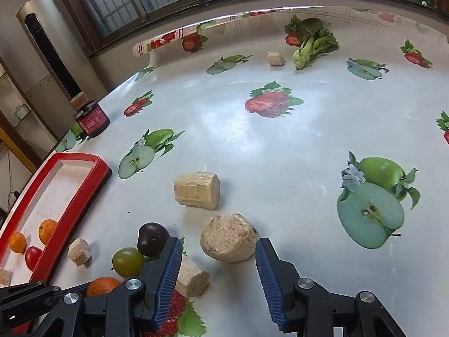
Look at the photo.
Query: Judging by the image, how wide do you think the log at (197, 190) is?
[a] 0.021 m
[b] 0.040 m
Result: b
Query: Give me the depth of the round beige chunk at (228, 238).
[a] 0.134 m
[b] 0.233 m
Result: a
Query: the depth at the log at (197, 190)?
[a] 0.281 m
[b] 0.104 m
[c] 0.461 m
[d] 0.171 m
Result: d
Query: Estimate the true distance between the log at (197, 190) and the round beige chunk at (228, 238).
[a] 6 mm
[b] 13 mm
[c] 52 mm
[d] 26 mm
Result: c
